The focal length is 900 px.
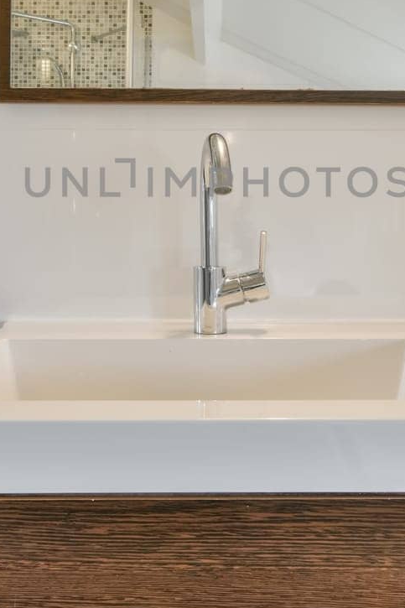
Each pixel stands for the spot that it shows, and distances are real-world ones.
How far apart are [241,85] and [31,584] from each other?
787 mm

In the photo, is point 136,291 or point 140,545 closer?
point 140,545

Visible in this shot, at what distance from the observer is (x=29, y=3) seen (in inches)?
50.2

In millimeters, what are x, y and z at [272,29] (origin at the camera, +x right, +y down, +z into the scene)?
(104, -402, 1281)

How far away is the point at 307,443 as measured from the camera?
2.47ft

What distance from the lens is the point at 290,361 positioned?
1.21 meters

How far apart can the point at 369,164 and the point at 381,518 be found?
2.26ft

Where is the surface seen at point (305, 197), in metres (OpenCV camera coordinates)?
(0.15, -0.16, 1.33)

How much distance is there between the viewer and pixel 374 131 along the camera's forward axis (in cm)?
132

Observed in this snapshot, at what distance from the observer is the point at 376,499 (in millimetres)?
761

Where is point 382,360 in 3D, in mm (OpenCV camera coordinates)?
(240, 73, 1215)

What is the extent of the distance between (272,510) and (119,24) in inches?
31.1

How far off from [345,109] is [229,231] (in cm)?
25

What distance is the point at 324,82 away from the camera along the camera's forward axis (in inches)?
51.0

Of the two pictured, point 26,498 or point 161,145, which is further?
point 161,145

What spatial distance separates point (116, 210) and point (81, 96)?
176 mm

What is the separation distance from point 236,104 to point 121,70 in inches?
6.9

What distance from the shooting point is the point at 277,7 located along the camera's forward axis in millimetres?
1272

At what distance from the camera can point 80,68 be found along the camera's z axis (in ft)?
4.22

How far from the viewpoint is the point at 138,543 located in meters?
0.76

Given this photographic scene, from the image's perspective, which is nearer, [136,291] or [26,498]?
[26,498]
